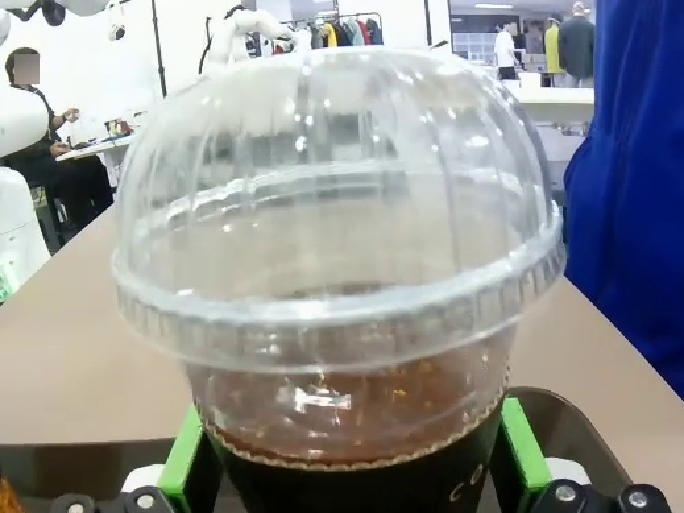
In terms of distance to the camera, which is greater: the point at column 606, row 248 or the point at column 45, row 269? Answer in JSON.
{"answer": "point at column 45, row 269"}
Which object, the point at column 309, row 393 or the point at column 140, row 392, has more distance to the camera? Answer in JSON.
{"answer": "point at column 140, row 392"}
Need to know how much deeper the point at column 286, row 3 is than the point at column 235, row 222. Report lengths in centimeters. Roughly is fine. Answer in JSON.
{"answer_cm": 470}
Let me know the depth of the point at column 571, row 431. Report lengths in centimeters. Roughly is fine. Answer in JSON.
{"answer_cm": 19}
